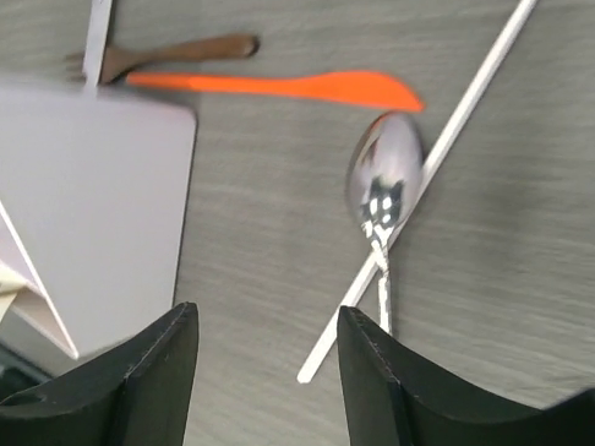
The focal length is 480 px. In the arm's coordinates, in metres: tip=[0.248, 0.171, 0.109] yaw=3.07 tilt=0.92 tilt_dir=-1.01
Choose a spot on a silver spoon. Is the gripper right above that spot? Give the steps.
Silver spoon: at (385, 172)
Spot straight below the gripper: (387, 270)
Gap right in the image ≈ -0.001 m
Gap up in the image ≈ 0.044 m
Image right, in the arm's axes = (cos(yaw), sin(yaw)) = (cos(3.07), sin(3.07)) = (-0.997, 0.072)
Image up, in the arm's axes = (-sin(yaw), cos(yaw)) = (-0.072, -0.997)
Move = gap right · image right + gap up · image up = -0.001 · (-0.997, 0.072) + 0.044 · (-0.072, -0.997) = (-0.002, -0.044) m
New position = tip + move = (0.248, 0.171) + (-0.002, -0.044) = (0.246, 0.127) m
Length of the move = √((-0.002)² + (-0.044)²) = 0.044 m
Lined up (within 0.02 m)? 0.044 ≥ 0.02, so no
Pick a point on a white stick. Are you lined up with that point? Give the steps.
White stick: at (514, 25)
Spot straight below the gripper: (387, 270)
Gap right in the image ≈ 0.046 m
Gap up in the image ≈ 0.098 m
Image right, in the arm's axes = (cos(yaw), sin(yaw)) = (cos(3.07), sin(3.07)) = (-0.997, 0.072)
Image up, in the arm's axes = (-sin(yaw), cos(yaw)) = (-0.072, -0.997)
Move = gap right · image right + gap up · image up = 0.046 · (-0.997, 0.072) + 0.098 · (-0.072, -0.997) = (-0.053, -0.094) m
New position = tip + move = (0.248, 0.171) + (-0.053, -0.094) = (0.195, 0.077) m
Length of the move = √((-0.053)² + (-0.094)²) = 0.108 m
Lined up (within 0.02 m)? 0.108 ≥ 0.02, so no
